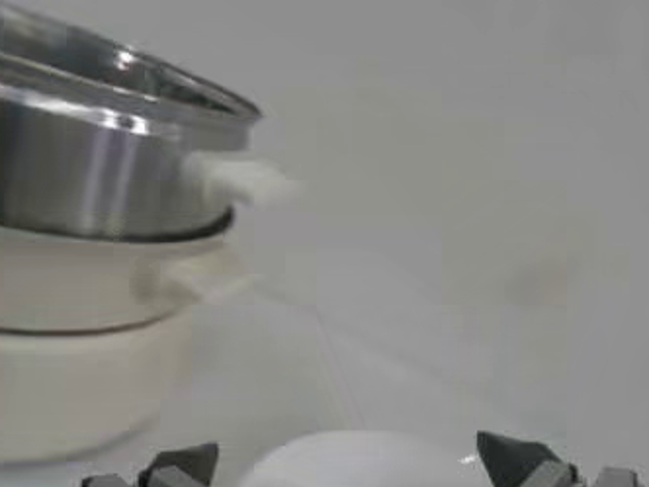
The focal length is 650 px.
Question: Work out which of the spot at <65, 221> and the spot at <573, 225> is closer to the camera.
Answer: Looks like the spot at <65, 221>.

Question: From the camera, how far is the spot at <495, 28>? Use mm.
Answer: The camera is 634 millimetres from the spot at <495, 28>.

Question: dist the spot at <495, 28> to the spot at <65, 221>? Use mm.
Answer: They're about 485 millimetres apart.

Question: Checking: how far is the spot at <202, 57> from my camera right now? Use mm.
Answer: About 717 millimetres from the camera.

Question: Which is at a greater distance from the camera, the spot at <245, 470> or the spot at <434, 98>?
Answer: The spot at <434, 98> is farther.

